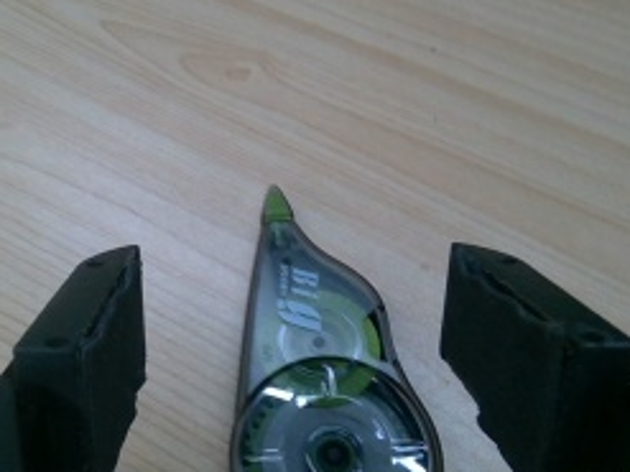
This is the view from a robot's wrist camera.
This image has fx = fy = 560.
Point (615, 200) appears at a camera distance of 7.7 in.
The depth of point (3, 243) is 6.3 in.
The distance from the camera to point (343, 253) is 6.8 in.
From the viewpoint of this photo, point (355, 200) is 7.2 in away.
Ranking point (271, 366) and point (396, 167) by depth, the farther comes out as point (396, 167).
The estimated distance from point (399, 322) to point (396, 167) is 2.2 in.
